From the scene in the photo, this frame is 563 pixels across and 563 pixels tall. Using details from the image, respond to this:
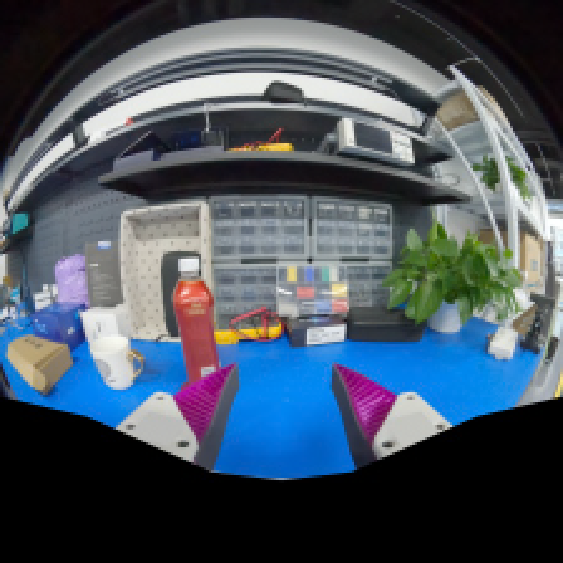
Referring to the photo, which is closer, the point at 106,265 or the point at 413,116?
the point at 106,265

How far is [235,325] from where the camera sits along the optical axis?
21.47 inches

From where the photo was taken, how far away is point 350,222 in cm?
62.0

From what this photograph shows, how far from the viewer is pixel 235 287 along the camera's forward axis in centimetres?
61.2

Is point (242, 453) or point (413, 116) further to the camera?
point (413, 116)

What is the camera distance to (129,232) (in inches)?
19.12

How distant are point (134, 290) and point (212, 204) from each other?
0.333m

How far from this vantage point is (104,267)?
1.588 ft

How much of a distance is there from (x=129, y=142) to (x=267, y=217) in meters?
0.625

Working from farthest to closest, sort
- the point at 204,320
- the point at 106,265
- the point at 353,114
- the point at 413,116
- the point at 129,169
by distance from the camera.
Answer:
the point at 413,116 → the point at 353,114 → the point at 106,265 → the point at 129,169 → the point at 204,320

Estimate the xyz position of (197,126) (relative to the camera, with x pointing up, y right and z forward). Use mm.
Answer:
(503, -281, 546)

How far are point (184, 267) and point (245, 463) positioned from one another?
0.883 ft

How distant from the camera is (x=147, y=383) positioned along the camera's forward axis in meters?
0.320

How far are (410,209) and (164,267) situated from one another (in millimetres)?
932

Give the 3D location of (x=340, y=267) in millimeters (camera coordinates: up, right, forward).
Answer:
(35, 162, 602)

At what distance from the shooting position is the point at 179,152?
0.482 metres

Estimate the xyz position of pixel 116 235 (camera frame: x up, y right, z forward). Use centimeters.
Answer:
(18.3, -67.2, 68.3)

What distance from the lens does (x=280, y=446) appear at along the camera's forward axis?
0.706ft

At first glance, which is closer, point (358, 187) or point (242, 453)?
point (242, 453)

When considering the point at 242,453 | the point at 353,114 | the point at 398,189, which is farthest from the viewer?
the point at 398,189

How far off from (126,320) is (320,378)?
518mm

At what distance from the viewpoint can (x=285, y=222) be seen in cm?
60.1

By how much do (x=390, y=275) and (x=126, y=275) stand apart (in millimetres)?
733
